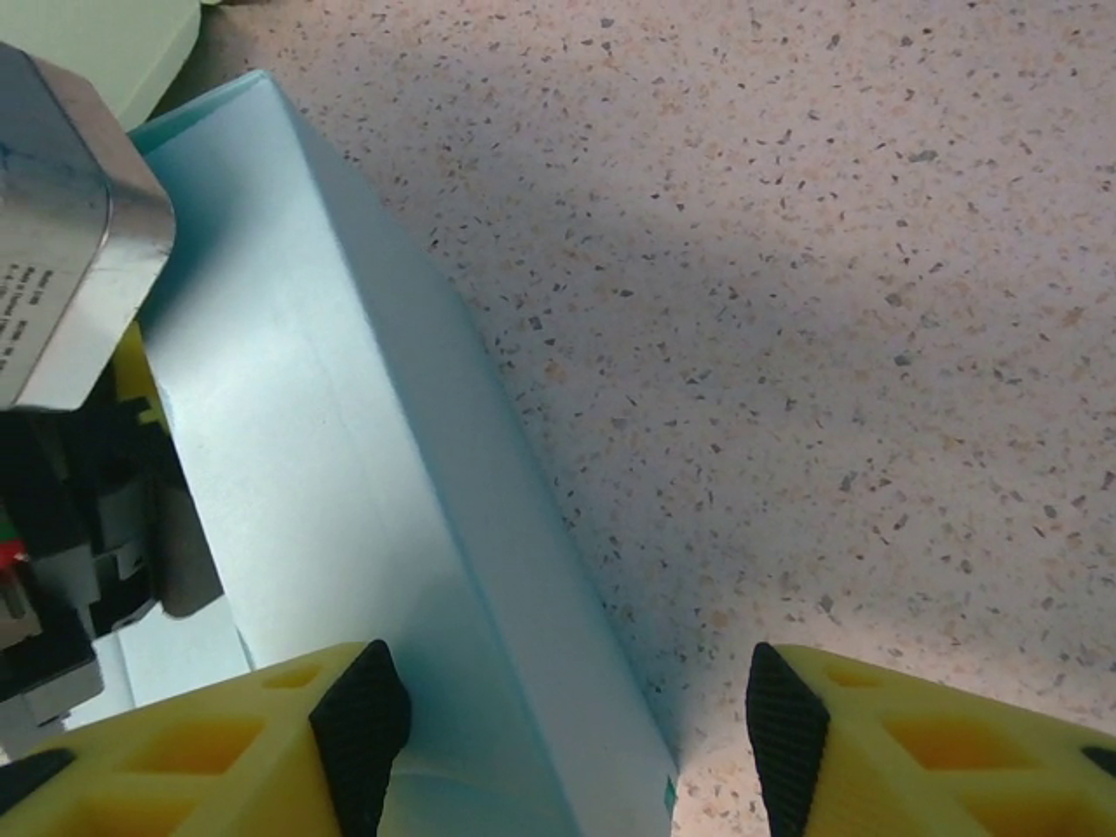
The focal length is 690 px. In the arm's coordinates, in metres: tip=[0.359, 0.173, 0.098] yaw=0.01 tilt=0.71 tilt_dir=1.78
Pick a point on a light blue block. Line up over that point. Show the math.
Light blue block: pixel (374, 501)
Spot straight below the gripper: (629, 635)
Gap right in the image ≈ -0.032 m
Gap up in the image ≈ 0.026 m
Image right, in the arm's axes = (cos(yaw), sin(yaw)) = (cos(0.01), sin(0.01)) = (1.000, 0.010)
Image up, in the arm's axes = (-sin(yaw), cos(yaw)) = (-0.010, 1.000)
Move = gap right × image right + gap up × image up = -0.032 × (1.000, 0.010) + 0.026 × (-0.010, 1.000) = (-0.032, 0.026) m
Target = tip + move = (0.359, 0.173) + (-0.032, 0.026) = (0.327, 0.199) m
Distance to move = √((-0.032)² + 0.026²) = 0.041 m
Lined up before the move (within 0.02 m)? 0.041 ≥ 0.02, so no
